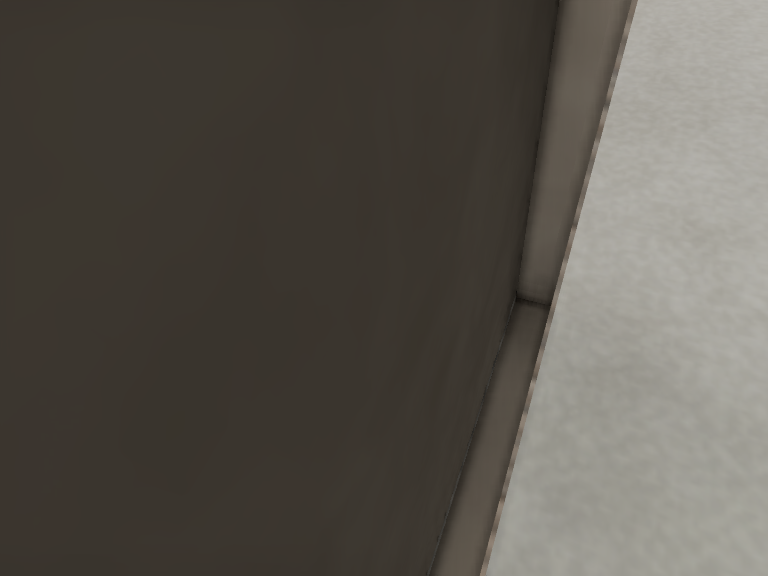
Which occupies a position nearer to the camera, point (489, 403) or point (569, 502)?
point (569, 502)

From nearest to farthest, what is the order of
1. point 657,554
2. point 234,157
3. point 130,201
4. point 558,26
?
point 130,201 < point 234,157 < point 558,26 < point 657,554

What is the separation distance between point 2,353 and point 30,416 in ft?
0.092

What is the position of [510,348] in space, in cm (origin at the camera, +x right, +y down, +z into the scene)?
(56.2, 26.9, 201.7)

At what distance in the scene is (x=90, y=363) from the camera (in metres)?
0.180

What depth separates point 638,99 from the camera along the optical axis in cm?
285.3

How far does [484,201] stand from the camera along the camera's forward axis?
2.790 ft

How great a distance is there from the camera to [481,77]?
0.616 metres

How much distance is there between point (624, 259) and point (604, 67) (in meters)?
1.243

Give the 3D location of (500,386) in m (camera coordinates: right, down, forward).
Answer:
(0.494, 0.417, 1.924)

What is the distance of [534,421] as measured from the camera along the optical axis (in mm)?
1824

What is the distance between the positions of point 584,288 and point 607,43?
1.232m

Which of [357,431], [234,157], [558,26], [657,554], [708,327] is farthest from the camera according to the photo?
[708,327]

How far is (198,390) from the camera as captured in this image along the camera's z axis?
0.242 metres

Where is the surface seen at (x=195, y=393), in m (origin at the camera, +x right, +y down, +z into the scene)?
(-0.100, 0.056, 0.241)

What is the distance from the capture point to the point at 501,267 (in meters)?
1.342

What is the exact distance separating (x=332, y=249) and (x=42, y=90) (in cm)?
21.5

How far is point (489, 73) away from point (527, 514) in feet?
5.063

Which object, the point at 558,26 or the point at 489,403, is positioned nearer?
the point at 558,26

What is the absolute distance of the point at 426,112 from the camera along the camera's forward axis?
0.455 meters

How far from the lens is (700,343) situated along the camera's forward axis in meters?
1.902

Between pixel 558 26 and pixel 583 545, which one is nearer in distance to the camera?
pixel 558 26

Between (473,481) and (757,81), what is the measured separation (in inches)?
117.30
